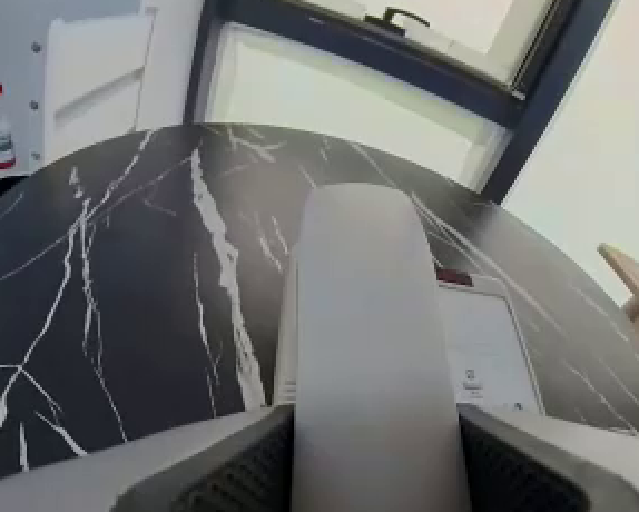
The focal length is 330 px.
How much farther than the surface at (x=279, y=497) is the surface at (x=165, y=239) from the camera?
7.9 in.
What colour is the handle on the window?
The window handle is black.
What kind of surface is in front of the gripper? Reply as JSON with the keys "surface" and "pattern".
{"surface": "dark rounded tabletop", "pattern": "white marble-like veins"}
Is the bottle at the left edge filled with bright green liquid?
No, what shows of it is red and white.
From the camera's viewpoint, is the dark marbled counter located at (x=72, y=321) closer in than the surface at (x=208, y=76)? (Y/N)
Y.
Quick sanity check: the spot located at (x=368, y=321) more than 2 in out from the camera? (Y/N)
Y.
